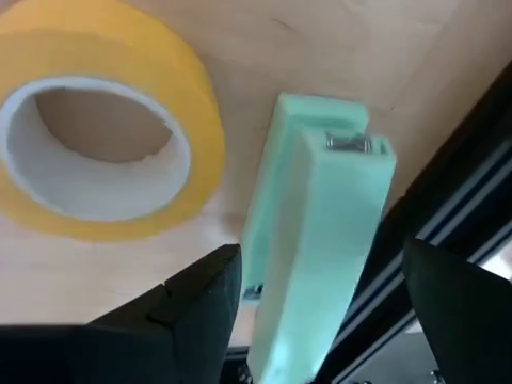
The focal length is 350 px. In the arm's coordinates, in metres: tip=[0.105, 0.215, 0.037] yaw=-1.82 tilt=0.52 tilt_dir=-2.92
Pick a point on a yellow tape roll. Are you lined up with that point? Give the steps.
Yellow tape roll: at (85, 118)
Where the gripper would land: (321, 252)
Error right in the image ~ -0.063 m
Error up in the image ~ 0.032 m
Image right, in the arm's axes = (cos(yaw), sin(yaw)) = (cos(-1.82), sin(-1.82)) = (-0.247, -0.969)
Image up, in the arm's axes = (-sin(yaw), cos(yaw)) = (0.969, -0.247)
Move = error right * image right + error up * image up = -0.063 * (-0.247, -0.969) + 0.032 * (0.969, -0.247) = (0.047, 0.053) m
New position = tip + move = (0.105, 0.215) + (0.047, 0.053) = (0.152, 0.268) m
Distance to move = sqrt(0.047**2 + 0.053**2) = 0.071 m
Lined up (within 0.02 m)? 0.071 >= 0.02, so no
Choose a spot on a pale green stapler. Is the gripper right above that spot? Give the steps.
Pale green stapler: at (314, 228)
Where the gripper would land: (321, 252)
Error right in the image ~ -0.002 m
Error up in the image ~ 0.010 m
Image right, in the arm's axes = (cos(yaw), sin(yaw)) = (cos(-1.82), sin(-1.82)) = (-0.247, -0.969)
Image up, in the arm's axes = (-sin(yaw), cos(yaw)) = (0.969, -0.247)
Move = error right * image right + error up * image up = -0.002 * (-0.247, -0.969) + 0.010 * (0.969, -0.247) = (0.010, -0.001) m
New position = tip + move = (0.105, 0.215) + (0.010, -0.001) = (0.115, 0.214) m
Distance to move = sqrt(0.010**2 + (-0.001)**2) = 0.010 m
Lined up (within 0.02 m)? 0.010 < 0.02, so yes
